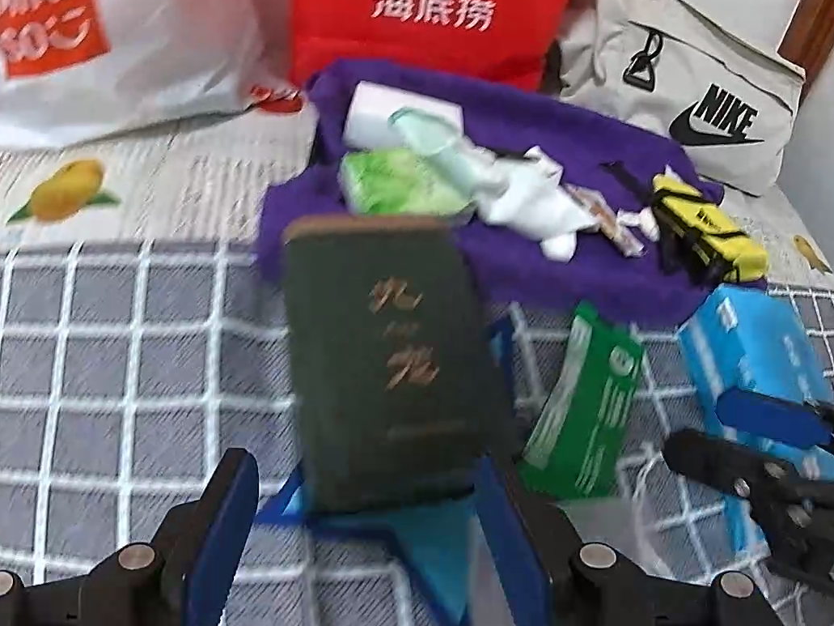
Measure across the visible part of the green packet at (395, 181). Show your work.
Real span ~ 6.1 cm
Opposite edges: (342, 181), (445, 182)
Apparent span = sqrt((445 - 342)**2 + (182 - 181)**2) = 103 px
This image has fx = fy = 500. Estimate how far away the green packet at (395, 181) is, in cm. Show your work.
Distance from the camera = focal length * real span / apparent span = 500 * 6.1 / 103 = 29.6 cm
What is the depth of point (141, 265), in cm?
24.5
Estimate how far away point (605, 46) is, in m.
0.369
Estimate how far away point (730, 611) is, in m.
0.054
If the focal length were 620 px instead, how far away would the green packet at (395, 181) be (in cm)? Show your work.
Distance from the camera = focal length * real span / apparent span = 620 * 6.1 / 103 = 36.7 cm
